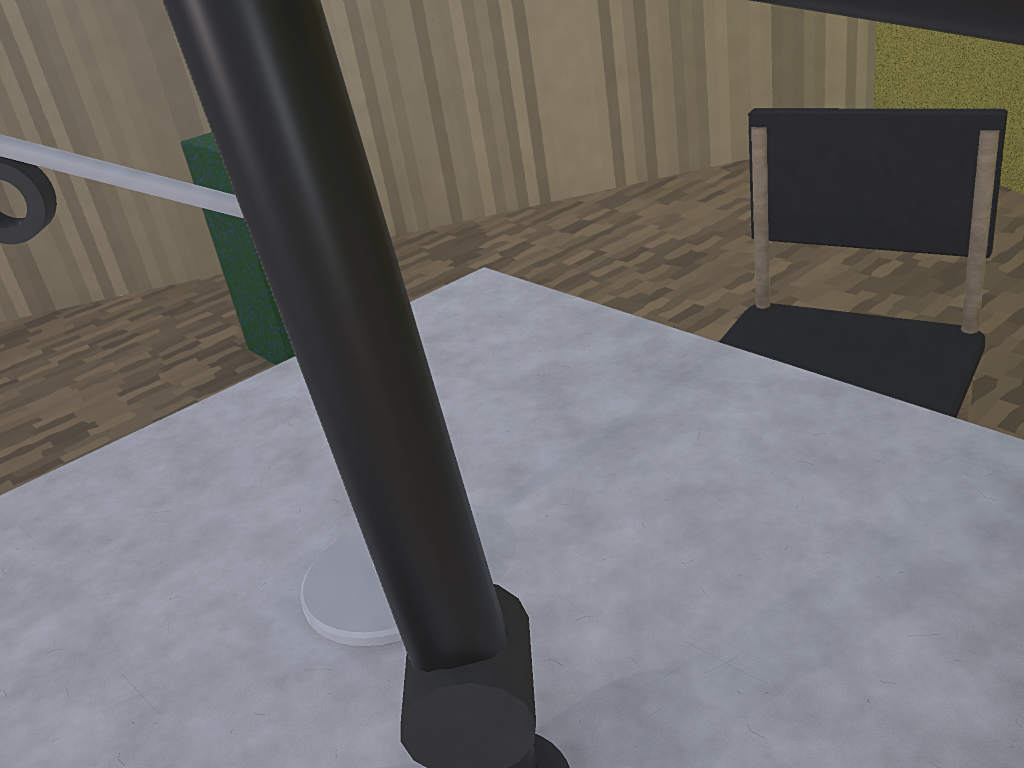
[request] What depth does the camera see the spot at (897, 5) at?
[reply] Around 26.3 centimeters.
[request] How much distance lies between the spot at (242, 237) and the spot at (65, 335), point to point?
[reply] About 120.0 centimeters apart.
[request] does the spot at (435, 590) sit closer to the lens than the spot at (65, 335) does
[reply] Yep.
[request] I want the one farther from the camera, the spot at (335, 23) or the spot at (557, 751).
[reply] That would be the spot at (335, 23).
